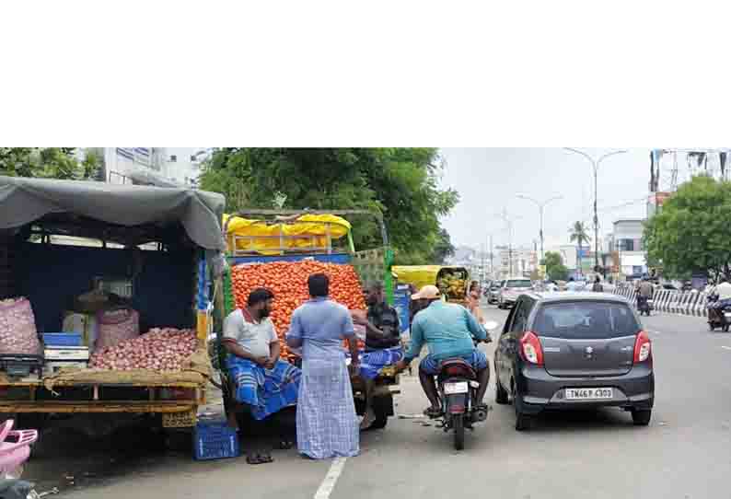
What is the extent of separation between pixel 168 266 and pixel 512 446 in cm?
520

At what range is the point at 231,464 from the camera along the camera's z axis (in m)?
8.88

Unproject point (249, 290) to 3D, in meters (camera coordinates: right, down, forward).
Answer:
(-1.42, 0.50, 11.41)

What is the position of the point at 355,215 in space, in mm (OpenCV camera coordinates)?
(-270, -937, 26141)

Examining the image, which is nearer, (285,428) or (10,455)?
(10,455)

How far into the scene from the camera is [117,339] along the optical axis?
382 inches

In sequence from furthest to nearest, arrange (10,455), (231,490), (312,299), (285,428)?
(285,428), (312,299), (231,490), (10,455)

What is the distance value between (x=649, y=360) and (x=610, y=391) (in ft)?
2.01

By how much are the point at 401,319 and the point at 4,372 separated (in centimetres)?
1293

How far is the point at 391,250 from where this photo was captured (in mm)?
11266

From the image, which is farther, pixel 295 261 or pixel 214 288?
pixel 295 261

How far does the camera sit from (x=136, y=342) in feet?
29.5

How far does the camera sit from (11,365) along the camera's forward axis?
8234mm

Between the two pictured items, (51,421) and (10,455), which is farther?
(51,421)

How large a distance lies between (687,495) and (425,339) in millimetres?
3165

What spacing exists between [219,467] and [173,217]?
2.36 m

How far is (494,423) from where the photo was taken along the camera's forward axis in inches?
429

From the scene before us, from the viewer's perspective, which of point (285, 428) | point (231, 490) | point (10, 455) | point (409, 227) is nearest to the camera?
point (10, 455)

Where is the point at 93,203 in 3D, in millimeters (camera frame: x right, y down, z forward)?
(-2375, -406, 8180)

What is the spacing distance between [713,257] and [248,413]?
52.3 m

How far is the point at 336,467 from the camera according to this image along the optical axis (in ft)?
28.0

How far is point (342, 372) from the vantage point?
8977 millimetres

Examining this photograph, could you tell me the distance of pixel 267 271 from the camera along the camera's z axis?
38.7ft
